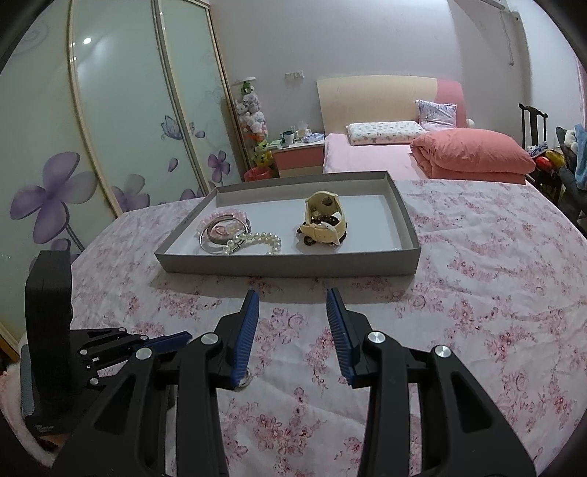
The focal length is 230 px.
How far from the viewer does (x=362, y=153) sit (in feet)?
4.726

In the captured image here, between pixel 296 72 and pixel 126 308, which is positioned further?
pixel 296 72

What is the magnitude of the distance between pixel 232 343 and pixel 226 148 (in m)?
2.132

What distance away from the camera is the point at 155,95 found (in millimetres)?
1039

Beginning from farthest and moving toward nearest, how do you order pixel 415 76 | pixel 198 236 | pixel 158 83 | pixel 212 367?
pixel 415 76 > pixel 158 83 > pixel 198 236 > pixel 212 367

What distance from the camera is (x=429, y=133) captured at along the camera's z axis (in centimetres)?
101.9

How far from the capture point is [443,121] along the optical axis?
151.3cm

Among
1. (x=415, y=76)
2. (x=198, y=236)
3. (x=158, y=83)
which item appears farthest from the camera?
(x=415, y=76)

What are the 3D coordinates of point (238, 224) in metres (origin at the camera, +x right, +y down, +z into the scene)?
(-0.083, -0.021, 0.336)

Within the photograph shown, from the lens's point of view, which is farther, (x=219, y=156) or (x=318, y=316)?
(x=219, y=156)

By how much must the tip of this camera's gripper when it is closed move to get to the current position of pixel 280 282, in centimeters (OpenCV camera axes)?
(-1.4, 1.0, 10.8)

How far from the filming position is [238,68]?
173.1cm

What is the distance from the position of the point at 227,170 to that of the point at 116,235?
5.349ft

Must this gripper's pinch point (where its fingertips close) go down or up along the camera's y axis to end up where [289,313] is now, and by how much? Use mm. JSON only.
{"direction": "down", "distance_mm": 33}

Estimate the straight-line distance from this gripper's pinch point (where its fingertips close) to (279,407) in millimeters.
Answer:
87

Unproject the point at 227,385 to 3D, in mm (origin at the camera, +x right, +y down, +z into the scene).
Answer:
(-22, 48, 61)

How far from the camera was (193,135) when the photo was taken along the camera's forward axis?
4.761 feet

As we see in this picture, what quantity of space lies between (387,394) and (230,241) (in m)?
0.267

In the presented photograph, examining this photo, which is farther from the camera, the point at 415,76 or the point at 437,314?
the point at 415,76

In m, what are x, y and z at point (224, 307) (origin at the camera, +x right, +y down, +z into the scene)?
(-0.071, 0.072, 0.221)

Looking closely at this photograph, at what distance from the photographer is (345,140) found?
1.738 metres

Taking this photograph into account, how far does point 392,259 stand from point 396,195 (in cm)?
13.0

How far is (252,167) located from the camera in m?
2.252

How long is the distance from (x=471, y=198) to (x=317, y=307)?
324mm

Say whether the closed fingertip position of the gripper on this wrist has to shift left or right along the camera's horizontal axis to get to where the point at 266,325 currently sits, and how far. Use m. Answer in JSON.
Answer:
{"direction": "left", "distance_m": 0.026}

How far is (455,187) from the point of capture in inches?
13.03

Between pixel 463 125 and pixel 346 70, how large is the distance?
1.257 meters
